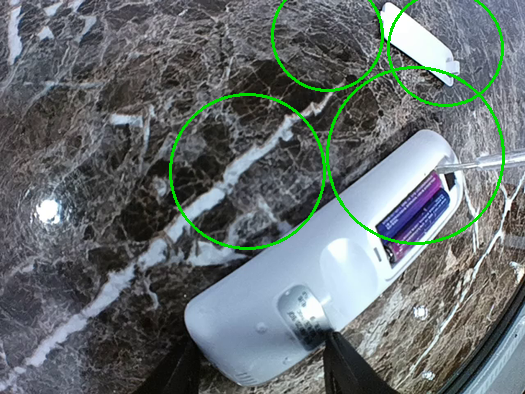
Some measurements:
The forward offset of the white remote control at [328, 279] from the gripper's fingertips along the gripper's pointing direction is 7 millimeters.
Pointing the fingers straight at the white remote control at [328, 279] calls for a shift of 22 millimeters right and 27 millimeters up.
